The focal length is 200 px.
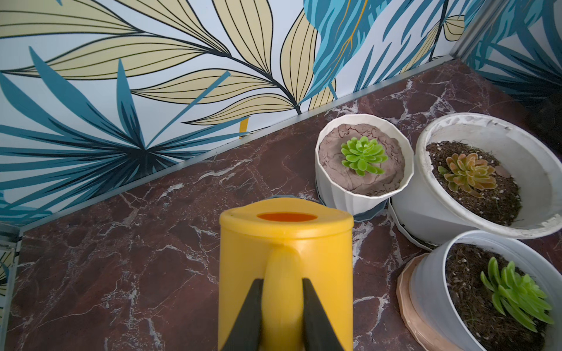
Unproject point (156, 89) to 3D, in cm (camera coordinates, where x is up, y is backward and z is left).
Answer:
(14.0, -34.6, 21.9)

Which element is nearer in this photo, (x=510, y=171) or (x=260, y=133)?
(x=510, y=171)

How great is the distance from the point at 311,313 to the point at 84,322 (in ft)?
1.638

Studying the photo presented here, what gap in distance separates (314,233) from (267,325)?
0.045 meters

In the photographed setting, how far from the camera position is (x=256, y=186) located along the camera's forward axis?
17.50 inches

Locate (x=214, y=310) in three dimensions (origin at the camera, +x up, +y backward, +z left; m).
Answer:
(-0.214, -0.330, 0.112)

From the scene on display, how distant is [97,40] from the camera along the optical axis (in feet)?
0.887

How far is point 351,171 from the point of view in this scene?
0.320 metres

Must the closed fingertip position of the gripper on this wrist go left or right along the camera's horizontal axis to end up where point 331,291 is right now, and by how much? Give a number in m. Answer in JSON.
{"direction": "right", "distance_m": 0.028}

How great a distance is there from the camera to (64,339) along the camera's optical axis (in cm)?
34.0

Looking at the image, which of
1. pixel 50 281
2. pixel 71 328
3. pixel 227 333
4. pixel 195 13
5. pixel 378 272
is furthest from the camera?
pixel 50 281

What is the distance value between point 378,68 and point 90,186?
76.3 centimetres

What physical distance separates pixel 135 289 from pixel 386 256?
458mm

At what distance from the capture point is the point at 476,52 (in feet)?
1.884

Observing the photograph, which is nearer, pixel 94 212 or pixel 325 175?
pixel 325 175

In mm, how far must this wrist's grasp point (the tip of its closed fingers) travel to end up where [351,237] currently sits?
55

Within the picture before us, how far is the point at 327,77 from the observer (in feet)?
1.616

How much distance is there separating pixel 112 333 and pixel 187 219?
205mm

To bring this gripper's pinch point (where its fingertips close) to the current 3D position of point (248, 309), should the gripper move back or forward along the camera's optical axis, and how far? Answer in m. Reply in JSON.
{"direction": "back", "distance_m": 0.024}

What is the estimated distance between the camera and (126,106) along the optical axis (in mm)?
345

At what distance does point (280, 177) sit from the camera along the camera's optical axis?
44.7cm

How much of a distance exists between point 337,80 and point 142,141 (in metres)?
0.475

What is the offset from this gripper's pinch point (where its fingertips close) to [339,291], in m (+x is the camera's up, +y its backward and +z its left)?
(-0.013, -0.019, -0.034)

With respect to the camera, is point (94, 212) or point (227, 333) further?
point (94, 212)

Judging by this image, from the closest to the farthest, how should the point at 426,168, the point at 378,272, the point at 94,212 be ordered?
the point at 426,168
the point at 378,272
the point at 94,212

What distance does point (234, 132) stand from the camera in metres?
0.498

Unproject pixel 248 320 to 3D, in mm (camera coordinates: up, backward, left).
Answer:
(-46, -66, 11)
